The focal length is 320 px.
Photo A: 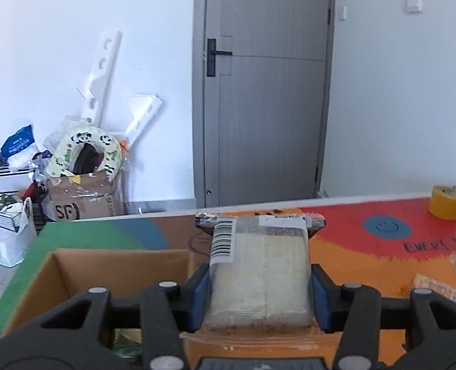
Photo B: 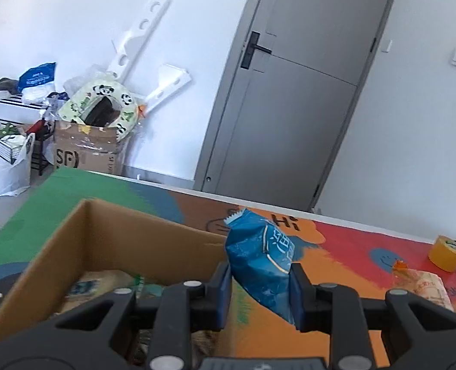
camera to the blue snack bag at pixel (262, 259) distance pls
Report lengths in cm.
14 cm
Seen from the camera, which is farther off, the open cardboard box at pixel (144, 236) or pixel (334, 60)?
pixel (334, 60)
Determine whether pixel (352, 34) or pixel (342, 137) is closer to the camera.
pixel (352, 34)
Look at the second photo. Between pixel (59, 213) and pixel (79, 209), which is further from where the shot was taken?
pixel (59, 213)
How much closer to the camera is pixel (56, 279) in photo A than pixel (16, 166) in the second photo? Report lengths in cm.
117 cm
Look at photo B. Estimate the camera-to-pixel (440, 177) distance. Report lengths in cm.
107 cm
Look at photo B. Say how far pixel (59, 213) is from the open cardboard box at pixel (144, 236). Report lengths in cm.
21 cm
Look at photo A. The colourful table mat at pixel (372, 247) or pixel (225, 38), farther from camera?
pixel (225, 38)
